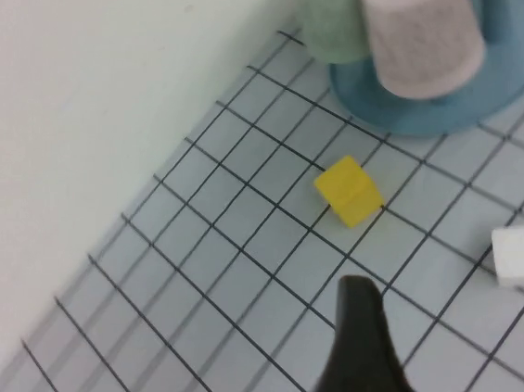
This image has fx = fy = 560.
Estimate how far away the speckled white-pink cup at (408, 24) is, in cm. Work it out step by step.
Real size ≈ 7.3 cm
Edges: (367, 35), (472, 8)
Size in pixels = √((472 - 367)² + (35 - 8)²) = 108 px
Depth = focal length × real size / size in pixels = 560 × 7.3 / 108 = 37.9 cm
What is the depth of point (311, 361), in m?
0.447
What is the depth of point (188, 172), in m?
0.608
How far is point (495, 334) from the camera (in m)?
0.395
